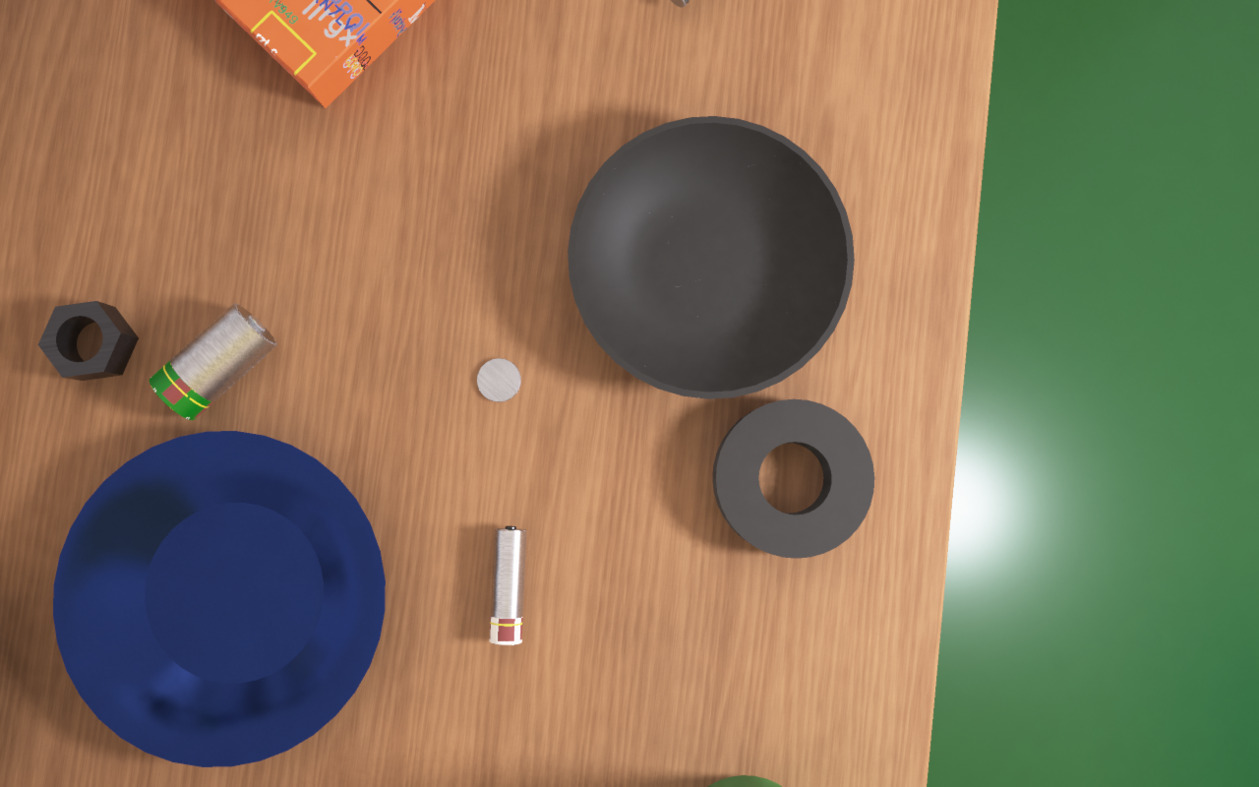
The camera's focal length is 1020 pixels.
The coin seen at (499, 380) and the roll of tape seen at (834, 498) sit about 0.160 m from each other.
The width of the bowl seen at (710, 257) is 0.125 m.
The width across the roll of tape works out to 0.071 m.
